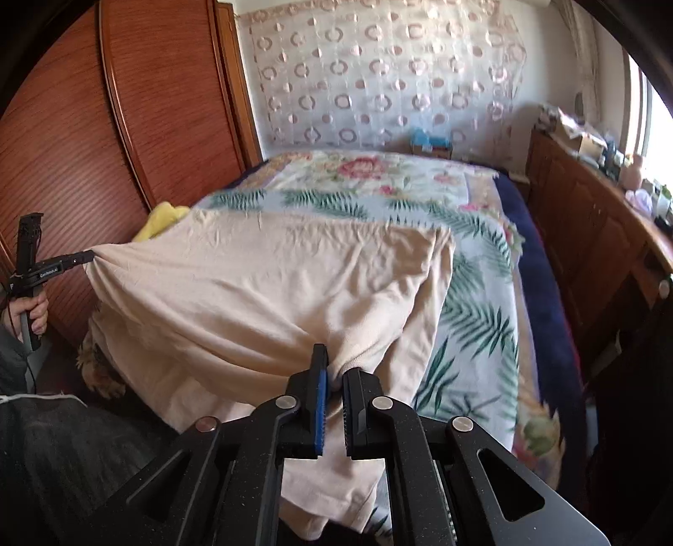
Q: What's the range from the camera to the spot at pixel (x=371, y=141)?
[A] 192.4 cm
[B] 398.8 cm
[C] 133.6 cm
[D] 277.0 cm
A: [A] 192.4 cm
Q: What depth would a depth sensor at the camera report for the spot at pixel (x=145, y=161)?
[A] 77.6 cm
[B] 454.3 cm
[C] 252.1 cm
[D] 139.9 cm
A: [A] 77.6 cm
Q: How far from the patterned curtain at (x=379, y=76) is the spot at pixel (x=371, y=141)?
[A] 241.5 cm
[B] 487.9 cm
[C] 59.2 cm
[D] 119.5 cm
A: [C] 59.2 cm
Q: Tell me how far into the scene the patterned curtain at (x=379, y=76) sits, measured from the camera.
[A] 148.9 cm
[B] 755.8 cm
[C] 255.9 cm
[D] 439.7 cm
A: [A] 148.9 cm
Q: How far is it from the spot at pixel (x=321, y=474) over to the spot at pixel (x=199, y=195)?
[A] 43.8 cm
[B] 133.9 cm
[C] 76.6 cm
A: [B] 133.9 cm
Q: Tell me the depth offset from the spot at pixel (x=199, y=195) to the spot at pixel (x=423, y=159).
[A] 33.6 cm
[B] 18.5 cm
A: [B] 18.5 cm
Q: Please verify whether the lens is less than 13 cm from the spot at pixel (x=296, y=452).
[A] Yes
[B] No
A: [A] Yes
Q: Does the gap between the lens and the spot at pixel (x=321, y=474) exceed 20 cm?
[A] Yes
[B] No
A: [B] No
